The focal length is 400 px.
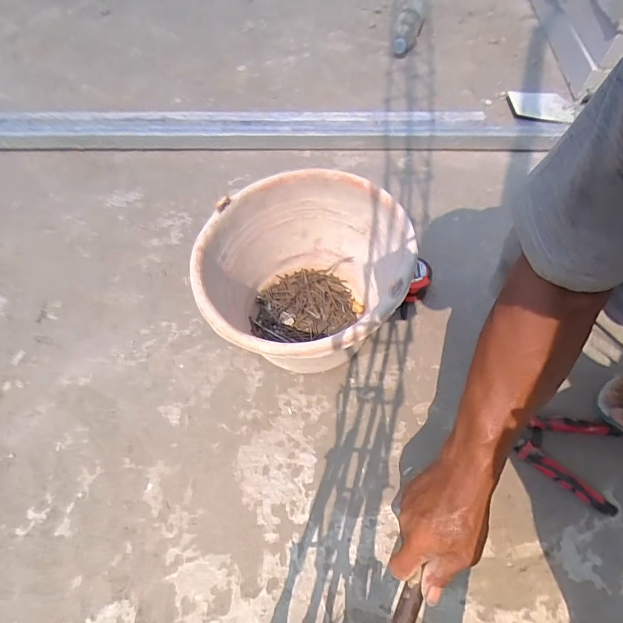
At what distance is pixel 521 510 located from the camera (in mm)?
523

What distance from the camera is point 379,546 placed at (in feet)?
1.659

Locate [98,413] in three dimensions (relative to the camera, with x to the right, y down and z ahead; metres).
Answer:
(-0.319, 0.152, 0.606)

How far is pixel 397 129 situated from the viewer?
0.856 m

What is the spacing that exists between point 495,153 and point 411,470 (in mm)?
681

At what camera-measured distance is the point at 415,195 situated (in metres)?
0.809

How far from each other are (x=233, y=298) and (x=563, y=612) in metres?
0.563

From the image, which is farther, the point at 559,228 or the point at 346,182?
the point at 346,182

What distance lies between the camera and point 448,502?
37.8cm

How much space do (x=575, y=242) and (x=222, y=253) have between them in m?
0.410

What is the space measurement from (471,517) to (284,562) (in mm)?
252

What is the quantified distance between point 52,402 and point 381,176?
0.719 m

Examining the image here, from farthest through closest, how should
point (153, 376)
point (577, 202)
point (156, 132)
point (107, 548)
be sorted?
point (156, 132)
point (153, 376)
point (107, 548)
point (577, 202)

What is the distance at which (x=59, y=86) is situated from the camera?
3.723 ft

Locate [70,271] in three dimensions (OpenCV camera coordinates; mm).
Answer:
(-446, -74, 747)

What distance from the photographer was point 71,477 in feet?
1.838

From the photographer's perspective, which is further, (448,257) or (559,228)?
(448,257)

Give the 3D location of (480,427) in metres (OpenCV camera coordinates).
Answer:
(0.155, 0.107, 0.371)

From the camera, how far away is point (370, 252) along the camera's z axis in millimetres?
599

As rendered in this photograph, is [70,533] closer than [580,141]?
No

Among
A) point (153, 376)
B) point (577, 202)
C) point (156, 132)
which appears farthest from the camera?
point (156, 132)

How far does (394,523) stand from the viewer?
1.705 feet

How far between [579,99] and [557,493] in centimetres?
88.5
